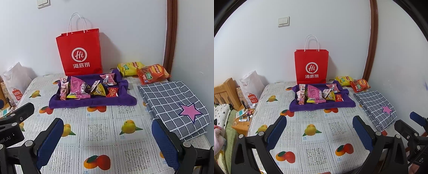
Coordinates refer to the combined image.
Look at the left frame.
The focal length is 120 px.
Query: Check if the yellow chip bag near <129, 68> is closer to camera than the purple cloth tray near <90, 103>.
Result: nope
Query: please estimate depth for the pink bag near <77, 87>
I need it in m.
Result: Estimated at 0.50 metres.
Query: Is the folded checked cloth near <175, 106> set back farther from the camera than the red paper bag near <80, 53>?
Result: nope
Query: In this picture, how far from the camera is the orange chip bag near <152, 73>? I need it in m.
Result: Roughly 0.61 metres from the viewpoint.
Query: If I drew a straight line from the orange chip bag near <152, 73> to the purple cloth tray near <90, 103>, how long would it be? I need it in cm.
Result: I'd say 37 centimetres.
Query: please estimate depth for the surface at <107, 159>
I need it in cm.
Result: Around 31 centimetres.
